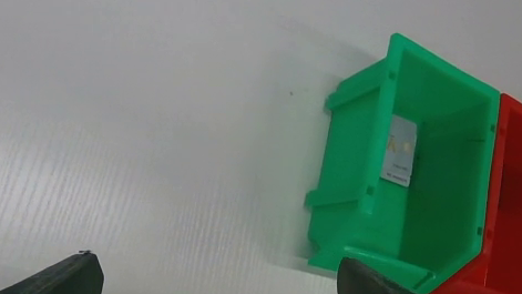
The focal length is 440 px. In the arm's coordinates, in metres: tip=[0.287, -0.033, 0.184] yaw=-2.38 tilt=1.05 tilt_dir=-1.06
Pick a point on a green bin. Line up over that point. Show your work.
Green bin: pixel (397, 204)
Spot straight below the gripper: (130, 256)
Error right in the image: about 0.241 m
Error up in the image: about 0.047 m
Image right, in the arm's axes = (cos(yaw), sin(yaw)) = (cos(-2.38), sin(-2.38)) = (-0.724, -0.690)
Image up, in the arm's axes = (-sin(yaw), cos(yaw)) = (0.690, -0.724)
Move = error right * image right + error up * image up = 0.241 * (-0.724, -0.690) + 0.047 * (0.690, -0.724) = (-0.142, -0.200) m
Goal = tip + move = (0.287, -0.033) + (-0.142, -0.200) = (0.145, -0.233) m
Length of the move = sqrt((-0.142)^2 + (-0.200)^2) = 0.245 m
Lined up before moving (within 0.02 m)? 0.245 >= 0.02, so no
